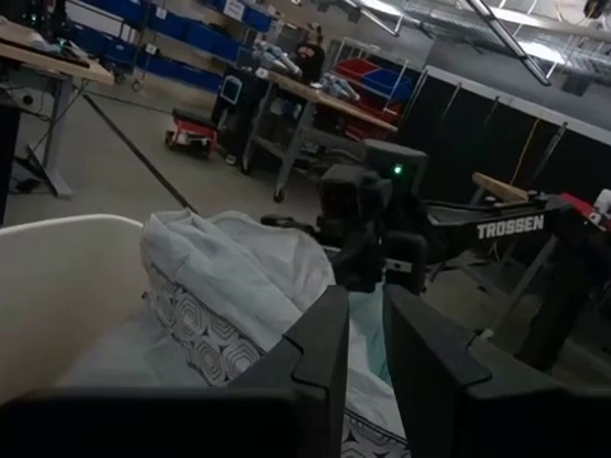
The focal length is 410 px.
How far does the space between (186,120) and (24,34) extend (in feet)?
6.056

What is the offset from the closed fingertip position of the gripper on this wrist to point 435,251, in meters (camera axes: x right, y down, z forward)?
(0.136, 0.006, 0.364)

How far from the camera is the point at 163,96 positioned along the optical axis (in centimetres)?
513.4

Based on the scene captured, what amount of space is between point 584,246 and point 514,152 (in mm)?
4415

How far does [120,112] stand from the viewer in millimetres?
4326

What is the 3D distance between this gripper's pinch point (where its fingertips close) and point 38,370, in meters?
0.283

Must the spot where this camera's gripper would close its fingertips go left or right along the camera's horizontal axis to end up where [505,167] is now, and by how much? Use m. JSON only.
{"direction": "right", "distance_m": 2.199}

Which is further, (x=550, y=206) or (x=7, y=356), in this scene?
(x=550, y=206)

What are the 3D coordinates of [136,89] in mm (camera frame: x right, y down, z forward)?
(-1973, -1637, 4972)

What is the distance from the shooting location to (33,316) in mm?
275

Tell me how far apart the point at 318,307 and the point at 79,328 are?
11.03 inches

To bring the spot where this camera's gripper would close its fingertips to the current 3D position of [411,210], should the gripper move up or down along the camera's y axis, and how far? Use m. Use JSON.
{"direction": "up", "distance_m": 0.041}

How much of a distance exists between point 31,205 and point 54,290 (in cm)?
230.8

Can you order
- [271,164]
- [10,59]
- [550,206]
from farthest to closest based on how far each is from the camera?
[271,164] > [10,59] > [550,206]

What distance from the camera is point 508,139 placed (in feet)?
14.588

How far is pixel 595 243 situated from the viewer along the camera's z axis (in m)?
0.510

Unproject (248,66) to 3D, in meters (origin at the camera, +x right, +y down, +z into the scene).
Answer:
(-0.554, -1.606, 4.129)

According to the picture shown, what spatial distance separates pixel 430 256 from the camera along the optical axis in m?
0.470

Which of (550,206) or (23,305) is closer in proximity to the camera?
(23,305)

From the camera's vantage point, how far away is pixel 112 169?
301.8cm

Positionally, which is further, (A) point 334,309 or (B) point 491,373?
(A) point 334,309

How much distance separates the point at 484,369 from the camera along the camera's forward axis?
61 mm

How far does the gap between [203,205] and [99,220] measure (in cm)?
285.2

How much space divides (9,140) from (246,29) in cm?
427.6

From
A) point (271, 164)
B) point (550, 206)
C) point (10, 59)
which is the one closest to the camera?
point (550, 206)

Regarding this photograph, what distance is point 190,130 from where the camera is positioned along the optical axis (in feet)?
13.102

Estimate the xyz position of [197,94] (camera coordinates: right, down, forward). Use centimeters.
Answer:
(-136.6, -171.7, 537.3)
